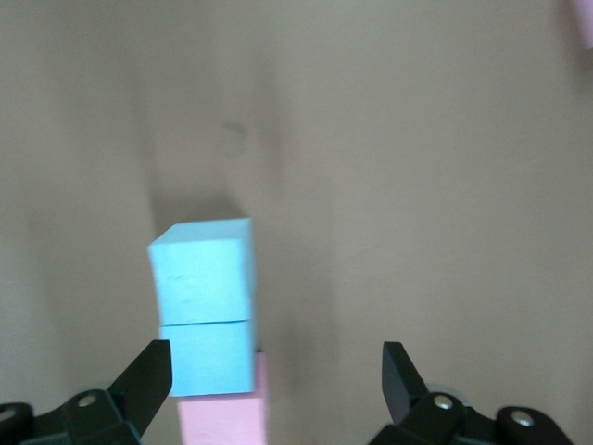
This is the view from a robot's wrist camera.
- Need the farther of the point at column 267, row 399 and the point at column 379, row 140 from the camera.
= point at column 267, row 399
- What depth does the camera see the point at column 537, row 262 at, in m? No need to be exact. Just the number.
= 0.32
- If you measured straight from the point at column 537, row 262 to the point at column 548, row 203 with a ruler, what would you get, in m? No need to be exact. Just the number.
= 0.05
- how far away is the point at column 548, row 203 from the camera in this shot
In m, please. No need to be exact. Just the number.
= 0.30
